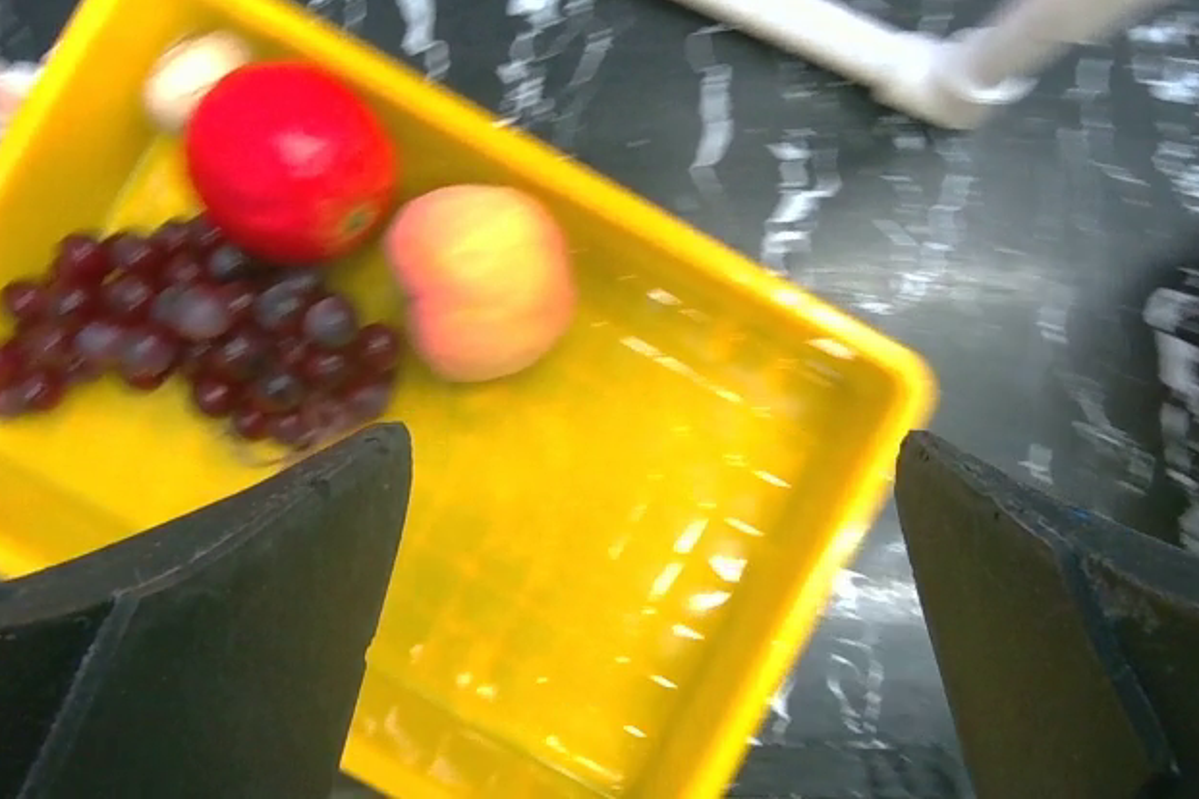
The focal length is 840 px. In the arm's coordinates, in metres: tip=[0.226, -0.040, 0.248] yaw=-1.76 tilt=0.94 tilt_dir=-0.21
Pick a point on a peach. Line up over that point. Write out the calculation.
Peach: pixel (475, 238)
Going straight down, the gripper lands at: (643, 415)
Error right in the picture ≈ -0.063 m
Error up in the picture ≈ 0.067 m
Picture right, in the arm's axes = (cos(yaw), sin(yaw)) = (cos(-1.76), sin(-1.76)) = (-0.188, -0.982)
Picture up, in the arm's axes = (-sin(yaw), cos(yaw)) = (0.982, -0.188)
Move = error right × picture right + error up × picture up = -0.063 × (-0.188, -0.982) + 0.067 × (0.982, -0.188) = (0.078, 0.049) m
Target = tip + move = (0.226, -0.040) + (0.078, 0.049) = (0.304, 0.009) m
Length of the move = √(0.078² + 0.049²) = 0.092 m
Lined up to begin with (within 0.02 m)? 0.092 ≥ 0.02, so no
